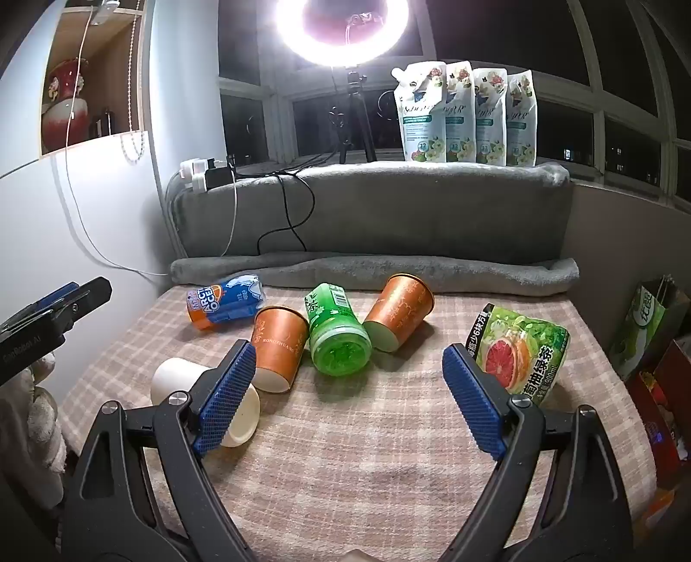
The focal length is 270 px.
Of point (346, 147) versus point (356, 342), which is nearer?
point (356, 342)

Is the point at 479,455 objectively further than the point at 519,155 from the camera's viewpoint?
No

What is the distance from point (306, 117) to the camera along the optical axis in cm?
108.7

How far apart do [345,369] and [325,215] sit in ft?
0.882

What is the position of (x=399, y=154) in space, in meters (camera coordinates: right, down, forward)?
(0.226, -0.515, 1.059)

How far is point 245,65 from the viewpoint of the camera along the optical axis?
81.1 centimetres

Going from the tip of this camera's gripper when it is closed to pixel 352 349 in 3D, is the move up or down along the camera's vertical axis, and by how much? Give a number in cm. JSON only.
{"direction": "down", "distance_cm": 4.2}

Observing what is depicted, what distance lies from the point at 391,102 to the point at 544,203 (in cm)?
89.8

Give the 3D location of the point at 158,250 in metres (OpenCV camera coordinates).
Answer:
(-0.466, -0.055, 0.536)

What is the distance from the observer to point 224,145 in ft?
2.402

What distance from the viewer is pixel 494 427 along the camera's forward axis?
63 mm

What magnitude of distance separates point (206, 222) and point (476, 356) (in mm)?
550

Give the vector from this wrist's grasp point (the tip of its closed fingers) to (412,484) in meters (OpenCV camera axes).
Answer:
(0.051, 0.132, 0.028)

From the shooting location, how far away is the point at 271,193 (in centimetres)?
45.1

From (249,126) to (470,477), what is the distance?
1.260 meters

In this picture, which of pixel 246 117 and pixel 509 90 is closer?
pixel 509 90

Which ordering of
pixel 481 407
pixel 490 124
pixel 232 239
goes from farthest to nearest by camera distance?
pixel 232 239 → pixel 490 124 → pixel 481 407

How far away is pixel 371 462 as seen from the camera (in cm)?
18.2

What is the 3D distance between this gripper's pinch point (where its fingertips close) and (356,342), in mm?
138

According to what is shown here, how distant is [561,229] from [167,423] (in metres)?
0.533

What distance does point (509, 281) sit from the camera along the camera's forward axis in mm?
354

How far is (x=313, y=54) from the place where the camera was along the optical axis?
0.393m

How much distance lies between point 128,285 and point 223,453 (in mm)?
476

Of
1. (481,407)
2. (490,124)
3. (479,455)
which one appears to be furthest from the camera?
(490,124)

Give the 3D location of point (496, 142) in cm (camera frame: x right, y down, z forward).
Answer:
(29.2, -25.7, 41.7)

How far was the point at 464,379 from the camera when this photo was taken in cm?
9.1

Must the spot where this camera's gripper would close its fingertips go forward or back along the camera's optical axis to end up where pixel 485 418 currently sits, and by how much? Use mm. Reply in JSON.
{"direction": "back", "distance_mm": 59}
